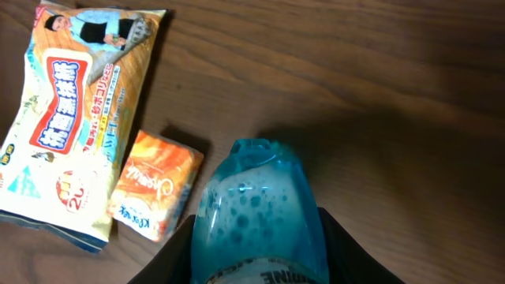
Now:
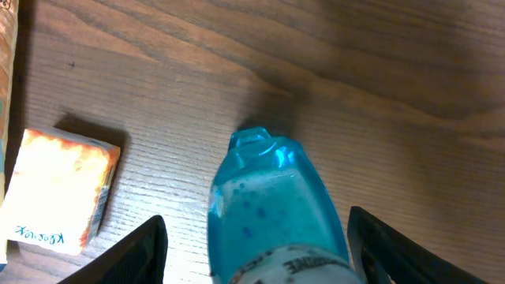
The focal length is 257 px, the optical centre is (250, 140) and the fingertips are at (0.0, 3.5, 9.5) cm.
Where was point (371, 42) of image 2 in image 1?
[463, 55]
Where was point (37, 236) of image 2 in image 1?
[131, 217]
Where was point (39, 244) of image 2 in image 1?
[132, 226]
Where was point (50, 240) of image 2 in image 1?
[140, 223]
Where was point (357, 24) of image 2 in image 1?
[443, 38]
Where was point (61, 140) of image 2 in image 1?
[160, 140]
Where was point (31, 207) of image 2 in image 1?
[132, 192]
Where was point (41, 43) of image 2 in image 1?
[161, 72]
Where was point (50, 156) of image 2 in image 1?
[151, 152]
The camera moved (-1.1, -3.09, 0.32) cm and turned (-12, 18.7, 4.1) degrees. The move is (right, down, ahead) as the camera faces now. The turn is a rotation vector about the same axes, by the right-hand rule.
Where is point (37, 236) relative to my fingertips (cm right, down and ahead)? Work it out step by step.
In image 1: (131, 217)
Lens distortion: small
Corrected for the turn = (131, 217) rotated by (12, -18.7, -4.1) degrees = (22, 185)
Shift in y = 185 - 236 = -51 px
Pixels from centre = 185 - 140 = 45 px
Depth = (focal length · move down - pixels from centre · move ahead) / shift = (257 · (-3.09) - 45 · 0.32) / (-51) = (-794.13 - 14.4) / (-51) = -808.53 / (-51) = 15.9 cm
Right of the camera ≈ -13.4 cm
Down from the camera ≈ 5.9 cm
From the fingertips = (right, down, depth) - fingertips = (-13.4, 5.9, 15.9) - (0.0, 3.5, 9.5) = (-13.4, 2.4, 6.4) cm
If I closed now, would that point be between the fingertips? no
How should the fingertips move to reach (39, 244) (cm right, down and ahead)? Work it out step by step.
In image 1: (132, 226)
Lens distortion: small
Corrected for the turn = (132, 226) rotated by (12, -18.7, -4.1) degrees = (25, 195)
Shift in y = 195 - 244 = -49 px
Pixels from centre = 195 - 140 = 55 px
Depth = (focal length · move down - pixels from centre · move ahead) / shift = (257 · (-3.09) - 55 · 0.32) / (-49) = (-794.13 - 17.6) / (-49) = -811.73 / (-49) = 16.6 cm
Right of the camera ≈ -13.8 cm
Down from the camera ≈ 6.8 cm
From the fingertips = (right, down, depth) - fingertips = (-13.8, 6.8, 16.6) - (0.0, 3.5, 9.5) = (-13.8, 3.3, 7.1) cm
If I closed now, would that point be between the fingertips? no
